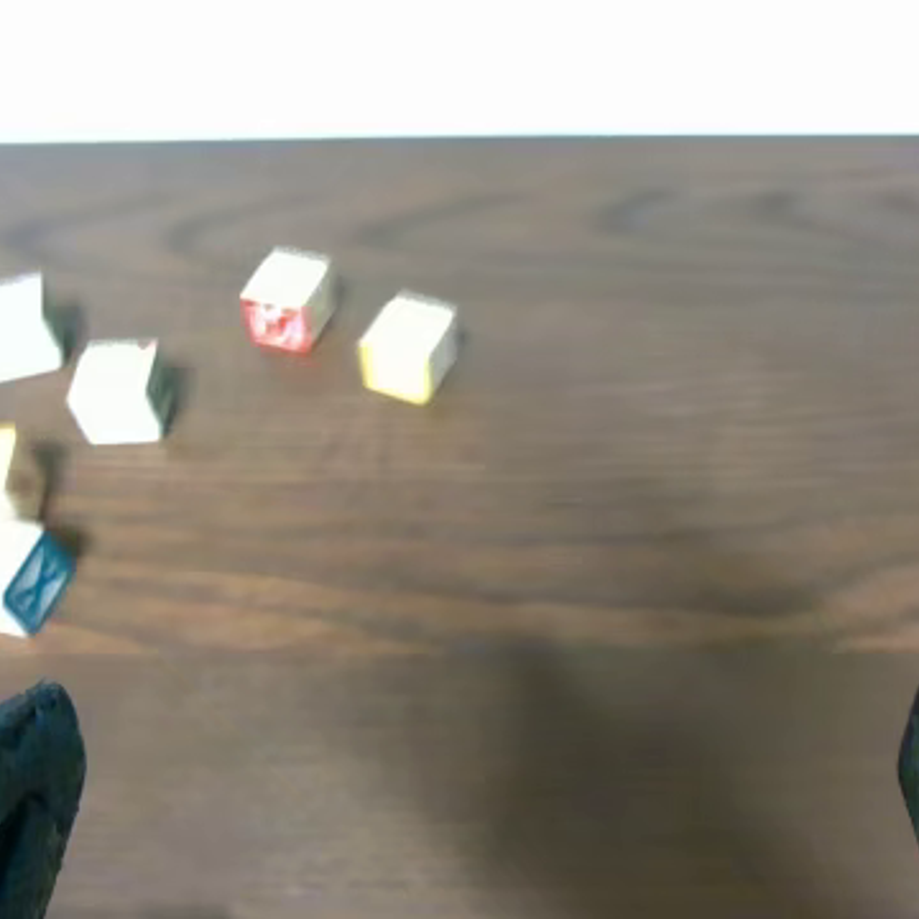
Question: Would the red-marked cube near (289, 302) make it through a 0.02 m-wide passage?
Answer: No

Question: is the yellow cube near (409, 343) thinner than 0.02 m across
Answer: No

Question: How far from the camera would you say the yellow cube near (409, 343) is? Answer in m.
Answer: 0.354

Question: What's the distance between the yellow cube near (409, 343) and the red-marked cube near (289, 302)? Answer in m.
Answer: 0.061

